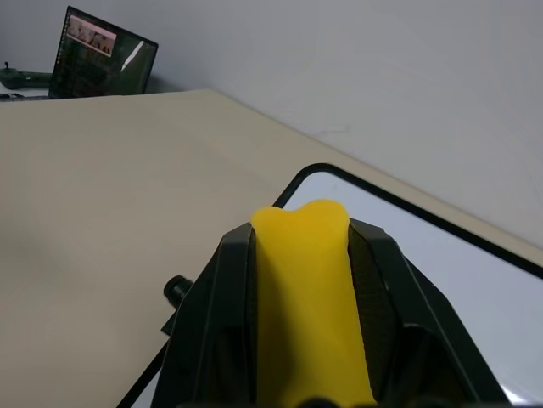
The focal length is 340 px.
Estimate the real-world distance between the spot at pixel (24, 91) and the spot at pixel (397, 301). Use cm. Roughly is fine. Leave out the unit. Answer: 103
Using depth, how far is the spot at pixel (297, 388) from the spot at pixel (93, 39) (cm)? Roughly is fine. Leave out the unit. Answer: 88
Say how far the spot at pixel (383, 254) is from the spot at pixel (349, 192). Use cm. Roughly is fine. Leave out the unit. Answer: 7
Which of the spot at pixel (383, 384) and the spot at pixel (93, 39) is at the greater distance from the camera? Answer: spot at pixel (93, 39)
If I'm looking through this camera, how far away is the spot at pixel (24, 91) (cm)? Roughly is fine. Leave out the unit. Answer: 82
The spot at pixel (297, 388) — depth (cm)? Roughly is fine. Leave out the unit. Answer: 8
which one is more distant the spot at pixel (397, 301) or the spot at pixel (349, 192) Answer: spot at pixel (349, 192)
